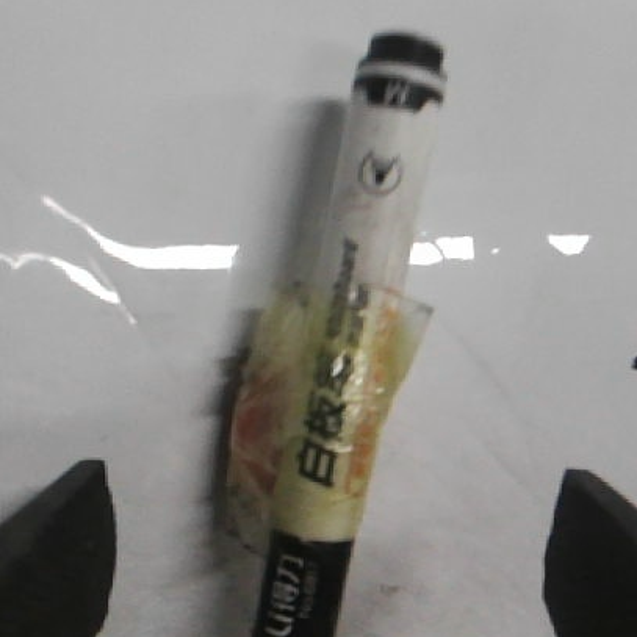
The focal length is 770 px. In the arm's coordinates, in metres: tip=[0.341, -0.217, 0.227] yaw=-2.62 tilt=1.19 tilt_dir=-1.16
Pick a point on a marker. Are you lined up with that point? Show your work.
Marker: at (354, 299)
Going straight down, the gripper lands at: (319, 546)
Offset right in the picture ≈ -0.004 m
Offset up in the picture ≈ 0.025 m
Picture right, in the arm's axes = (cos(yaw), sin(yaw)) = (cos(-2.62), sin(-2.62)) = (-0.867, -0.498)
Picture up, in the arm's axes = (-sin(yaw), cos(yaw)) = (0.498, -0.867)
Move = offset right * picture right + offset up * picture up = -0.004 * (-0.867, -0.498) + 0.025 * (0.498, -0.867) = (0.016, -0.020) m
Target = tip + move = (0.341, -0.217) + (0.016, -0.020) = (0.357, -0.237) m
Length of the move = sqrt(0.016^2 + (-0.020)^2) = 0.026 m
Lined up (within 0.02 m)? 0.026 >= 0.02, so no
